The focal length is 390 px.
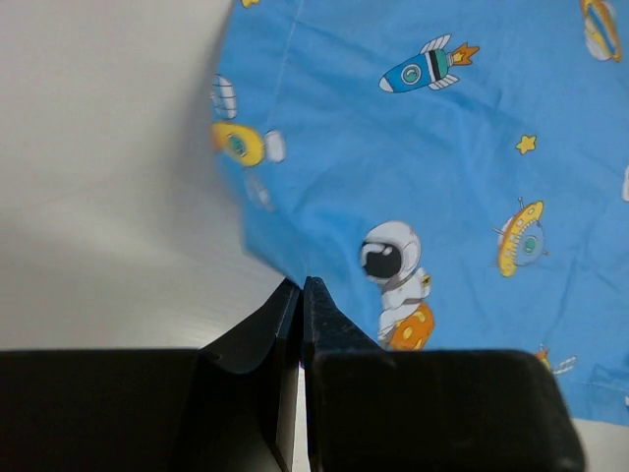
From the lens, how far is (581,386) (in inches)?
11.81

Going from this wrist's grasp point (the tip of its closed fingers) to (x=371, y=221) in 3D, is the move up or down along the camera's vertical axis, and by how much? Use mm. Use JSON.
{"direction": "up", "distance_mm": 27}

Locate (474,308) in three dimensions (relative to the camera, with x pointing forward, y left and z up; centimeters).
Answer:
(24.2, -9.9, -4.2)

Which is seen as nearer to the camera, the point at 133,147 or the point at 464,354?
the point at 464,354

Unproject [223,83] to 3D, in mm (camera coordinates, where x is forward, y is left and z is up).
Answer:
(183, 45, 76)

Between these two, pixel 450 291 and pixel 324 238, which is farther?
pixel 450 291

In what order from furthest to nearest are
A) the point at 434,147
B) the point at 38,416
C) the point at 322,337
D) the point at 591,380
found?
1. the point at 591,380
2. the point at 434,147
3. the point at 322,337
4. the point at 38,416

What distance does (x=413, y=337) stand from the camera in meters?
0.230

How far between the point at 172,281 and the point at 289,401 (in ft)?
0.398

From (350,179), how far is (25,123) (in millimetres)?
151

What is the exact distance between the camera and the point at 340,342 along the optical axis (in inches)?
3.26

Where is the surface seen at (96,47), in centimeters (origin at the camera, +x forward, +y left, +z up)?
(17.2, 10.0, 8.8)

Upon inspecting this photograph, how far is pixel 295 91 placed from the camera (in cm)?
19.4

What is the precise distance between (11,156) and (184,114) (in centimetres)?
7.7

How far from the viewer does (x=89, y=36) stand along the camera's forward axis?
0.171m

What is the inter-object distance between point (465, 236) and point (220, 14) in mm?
181

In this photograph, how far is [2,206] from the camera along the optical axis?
17.1 centimetres

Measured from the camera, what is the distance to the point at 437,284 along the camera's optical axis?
23.0cm

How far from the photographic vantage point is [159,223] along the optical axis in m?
0.193

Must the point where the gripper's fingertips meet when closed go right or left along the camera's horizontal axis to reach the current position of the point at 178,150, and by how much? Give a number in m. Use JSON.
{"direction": "left", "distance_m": 0.063}

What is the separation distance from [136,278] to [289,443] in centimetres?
12.8

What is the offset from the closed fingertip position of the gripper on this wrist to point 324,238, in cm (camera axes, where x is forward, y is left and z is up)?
(4.4, -1.0, 1.8)

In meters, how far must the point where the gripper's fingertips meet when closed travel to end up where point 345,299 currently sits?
0.059

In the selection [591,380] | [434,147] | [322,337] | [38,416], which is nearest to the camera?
[38,416]

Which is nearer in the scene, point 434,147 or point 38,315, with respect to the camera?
point 38,315

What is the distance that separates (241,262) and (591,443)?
34.7 cm

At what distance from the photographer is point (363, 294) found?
0.209 m
